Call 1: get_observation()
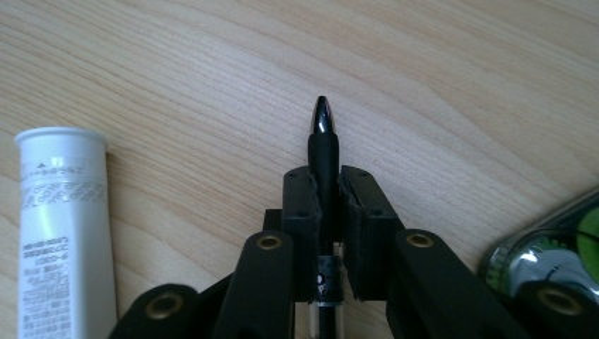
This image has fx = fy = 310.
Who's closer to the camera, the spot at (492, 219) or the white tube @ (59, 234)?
The white tube @ (59, 234)
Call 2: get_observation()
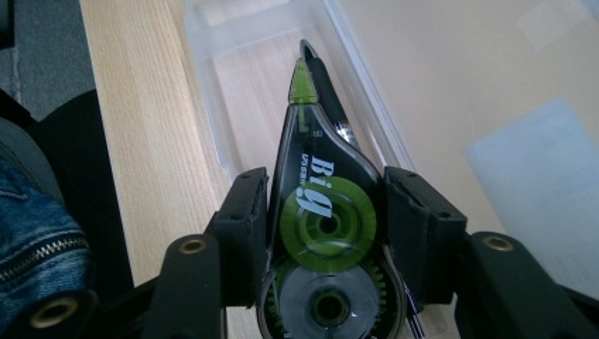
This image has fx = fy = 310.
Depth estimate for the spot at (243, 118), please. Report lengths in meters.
0.16 meters
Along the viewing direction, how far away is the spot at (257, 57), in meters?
0.17 meters
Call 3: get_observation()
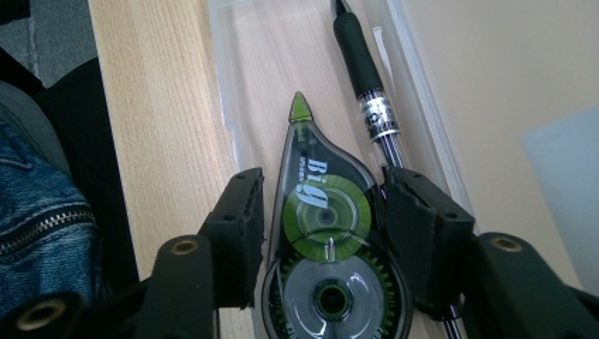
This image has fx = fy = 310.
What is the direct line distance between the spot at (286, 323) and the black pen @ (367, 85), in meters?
0.09 meters
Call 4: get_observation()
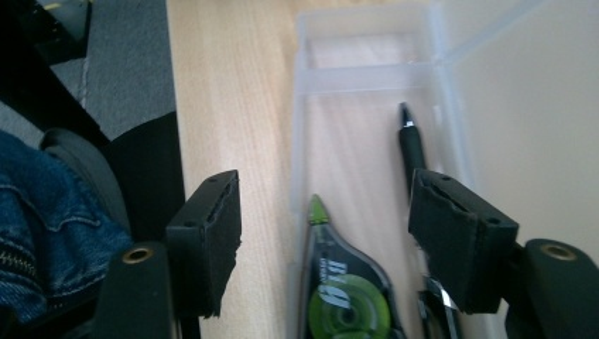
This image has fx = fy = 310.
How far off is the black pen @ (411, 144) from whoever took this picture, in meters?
0.14 meters
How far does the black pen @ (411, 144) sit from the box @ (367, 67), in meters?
0.06 meters
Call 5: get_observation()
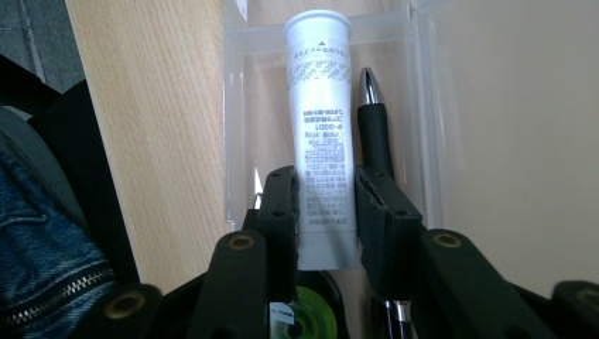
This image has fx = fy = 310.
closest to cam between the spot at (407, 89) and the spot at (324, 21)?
The spot at (324, 21)
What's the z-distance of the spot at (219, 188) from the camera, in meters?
0.13 meters
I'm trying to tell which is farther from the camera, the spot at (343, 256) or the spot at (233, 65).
The spot at (233, 65)
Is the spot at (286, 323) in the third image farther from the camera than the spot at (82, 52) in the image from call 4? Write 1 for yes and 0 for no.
0
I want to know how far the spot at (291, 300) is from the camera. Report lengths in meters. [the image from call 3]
0.09 meters
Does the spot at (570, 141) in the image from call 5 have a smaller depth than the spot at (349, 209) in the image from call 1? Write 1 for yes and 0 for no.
0
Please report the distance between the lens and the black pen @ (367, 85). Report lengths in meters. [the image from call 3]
0.12 meters
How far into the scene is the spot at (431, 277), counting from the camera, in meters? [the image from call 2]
0.07 meters
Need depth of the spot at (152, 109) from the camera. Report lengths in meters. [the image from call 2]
0.17 meters
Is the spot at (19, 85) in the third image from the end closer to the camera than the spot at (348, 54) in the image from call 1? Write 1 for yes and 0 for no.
0
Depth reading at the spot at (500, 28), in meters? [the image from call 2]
0.17 meters
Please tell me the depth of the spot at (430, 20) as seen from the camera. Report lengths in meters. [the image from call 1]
0.14 meters
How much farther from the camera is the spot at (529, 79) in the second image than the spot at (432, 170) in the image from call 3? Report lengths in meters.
0.03 meters
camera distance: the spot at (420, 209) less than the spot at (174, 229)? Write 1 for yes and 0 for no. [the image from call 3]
1
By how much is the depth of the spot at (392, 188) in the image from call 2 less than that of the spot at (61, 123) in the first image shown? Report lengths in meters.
0.04 meters
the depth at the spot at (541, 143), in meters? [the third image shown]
0.12 meters
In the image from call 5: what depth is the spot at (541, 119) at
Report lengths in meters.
0.12 meters
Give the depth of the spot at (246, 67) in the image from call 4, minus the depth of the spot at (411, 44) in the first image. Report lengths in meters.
0.05 meters
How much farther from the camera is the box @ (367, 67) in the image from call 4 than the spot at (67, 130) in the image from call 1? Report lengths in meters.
0.07 meters
